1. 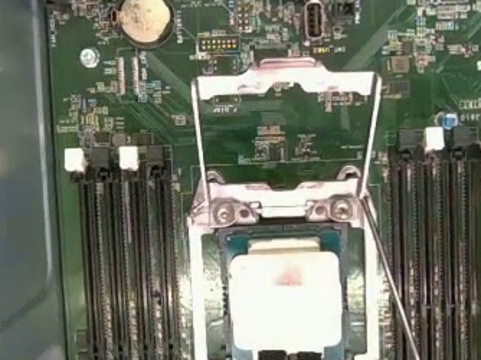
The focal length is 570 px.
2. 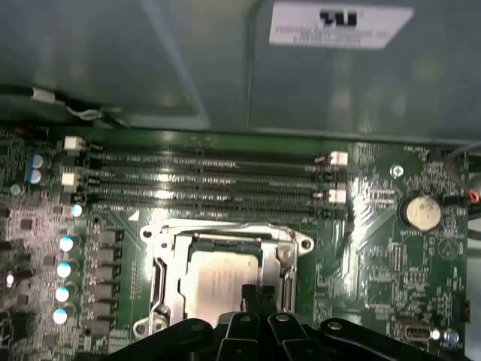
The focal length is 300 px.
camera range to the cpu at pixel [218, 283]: 0.168m
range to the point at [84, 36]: 0.085m
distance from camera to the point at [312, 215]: 0.176m
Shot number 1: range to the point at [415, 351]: 0.233m
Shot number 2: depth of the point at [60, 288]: 0.169m
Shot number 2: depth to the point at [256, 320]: 0.110m
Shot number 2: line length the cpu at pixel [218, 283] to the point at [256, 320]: 0.061m
